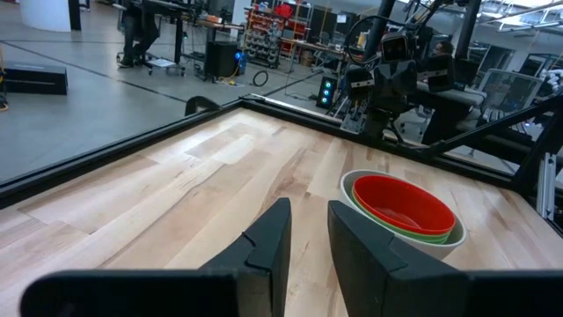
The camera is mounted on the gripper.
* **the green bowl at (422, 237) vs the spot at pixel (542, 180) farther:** spot at pixel (542, 180)
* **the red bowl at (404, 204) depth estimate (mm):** 395
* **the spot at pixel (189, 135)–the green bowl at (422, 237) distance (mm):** 477
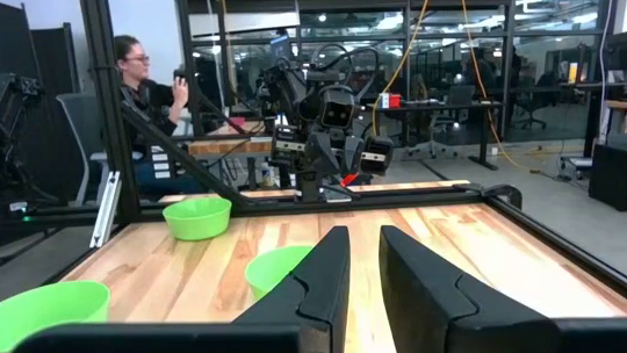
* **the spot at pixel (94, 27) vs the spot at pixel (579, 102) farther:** spot at pixel (579, 102)
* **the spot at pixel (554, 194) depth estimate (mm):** 2999
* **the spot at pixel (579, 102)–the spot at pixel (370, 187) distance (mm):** 4584
